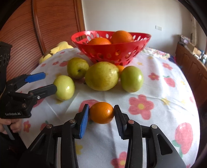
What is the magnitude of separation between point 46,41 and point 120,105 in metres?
0.964

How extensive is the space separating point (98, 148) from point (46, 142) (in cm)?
7.9

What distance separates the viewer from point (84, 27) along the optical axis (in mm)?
1799

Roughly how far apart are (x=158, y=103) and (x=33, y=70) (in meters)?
0.512

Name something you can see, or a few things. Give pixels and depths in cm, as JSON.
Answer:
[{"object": "red perforated basket", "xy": [116, 53], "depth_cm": 15.6}, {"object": "small orange", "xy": [101, 112], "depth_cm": 10.1}, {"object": "green apple", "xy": [64, 88], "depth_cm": 13.5}]

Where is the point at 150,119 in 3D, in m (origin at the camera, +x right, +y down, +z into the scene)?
(0.087, 0.061, 0.114)

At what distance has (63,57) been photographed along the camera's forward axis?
1.122 ft

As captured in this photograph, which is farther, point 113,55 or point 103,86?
point 113,55

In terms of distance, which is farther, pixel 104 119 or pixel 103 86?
pixel 103 86

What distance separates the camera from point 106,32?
0.961ft

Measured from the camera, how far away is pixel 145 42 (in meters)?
0.140

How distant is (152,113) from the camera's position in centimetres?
12.0

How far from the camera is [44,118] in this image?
127 millimetres

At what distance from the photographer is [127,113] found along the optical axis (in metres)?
0.130

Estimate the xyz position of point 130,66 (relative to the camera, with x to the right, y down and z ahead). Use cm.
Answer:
(6.0, -3.9, 15.1)

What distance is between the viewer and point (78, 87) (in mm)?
186

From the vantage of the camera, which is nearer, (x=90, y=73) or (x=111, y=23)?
(x=90, y=73)

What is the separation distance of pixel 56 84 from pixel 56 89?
1.4 cm
